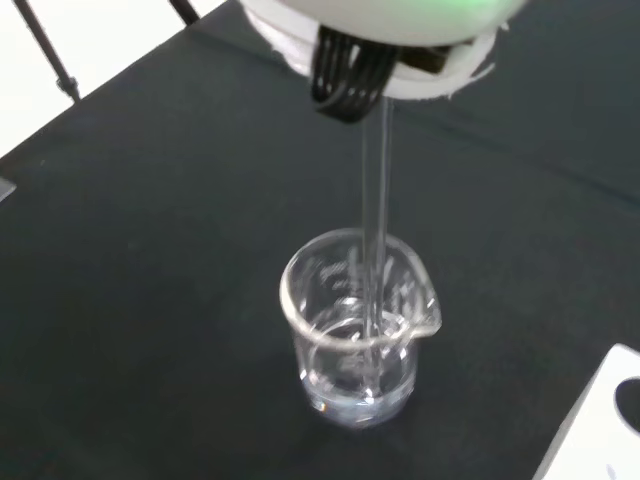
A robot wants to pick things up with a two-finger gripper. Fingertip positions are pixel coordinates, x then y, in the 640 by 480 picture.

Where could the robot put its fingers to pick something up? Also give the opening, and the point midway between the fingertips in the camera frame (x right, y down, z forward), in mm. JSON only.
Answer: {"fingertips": [[268, 318], [451, 318]], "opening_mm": 90, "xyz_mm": [18, 39, 301]}

